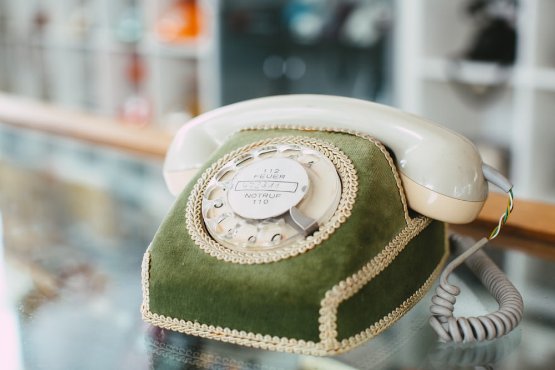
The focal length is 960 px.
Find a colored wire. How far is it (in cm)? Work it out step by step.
Pixel: (503, 216)
Opposite edges: (490, 239), (512, 191)
Span in the image = sqrt((512 - 490)**2 + (239 - 191)**2) = 53 px
Real span ~ 3.6 cm
Depth = focal length * real span / span in the image = 960 * 3.6 / 53 = 65.2 cm
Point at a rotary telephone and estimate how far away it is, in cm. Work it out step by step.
Pixel: (318, 186)
Opposite edges: (177, 133), (496, 233)
Span in the image = sqrt((496 - 177)**2 + (233 - 133)**2) = 334 px
Real span ~ 22.7 cm
Depth = focal length * real span / span in the image = 960 * 22.7 / 334 = 65.2 cm
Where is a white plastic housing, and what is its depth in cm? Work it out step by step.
Pixel: (394, 128)
Opposite edges: (186, 123), (481, 168)
Span in the image = sqrt((481 - 186)**2 + (168 - 123)**2) = 298 px
Real span ~ 20.9 cm
Depth = focal length * real span / span in the image = 960 * 20.9 / 298 = 67.3 cm
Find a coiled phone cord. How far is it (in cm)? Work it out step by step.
Pixel: (493, 285)
Opposite edges: (468, 341), (510, 192)
Span in the image = sqrt((510 - 468)**2 + (341 - 192)**2) = 155 px
Real span ~ 10.0 cm
Depth = focal length * real span / span in the image = 960 * 10.0 / 155 = 61.9 cm
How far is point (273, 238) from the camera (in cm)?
60.5
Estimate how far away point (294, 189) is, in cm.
63.0
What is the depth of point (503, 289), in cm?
65.4
